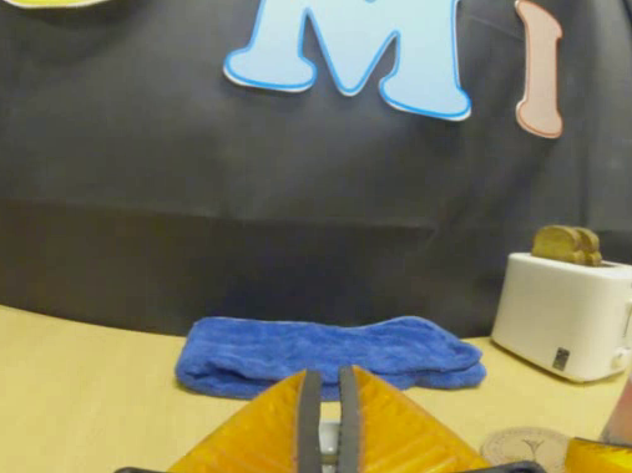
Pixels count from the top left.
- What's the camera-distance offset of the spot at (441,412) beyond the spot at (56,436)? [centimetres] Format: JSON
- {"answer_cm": 13.7}
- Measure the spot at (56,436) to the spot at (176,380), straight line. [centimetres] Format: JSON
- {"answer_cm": 17.0}
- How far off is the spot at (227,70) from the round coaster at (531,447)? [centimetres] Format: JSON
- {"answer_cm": 59.7}
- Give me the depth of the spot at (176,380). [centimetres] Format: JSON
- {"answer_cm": 38.7}
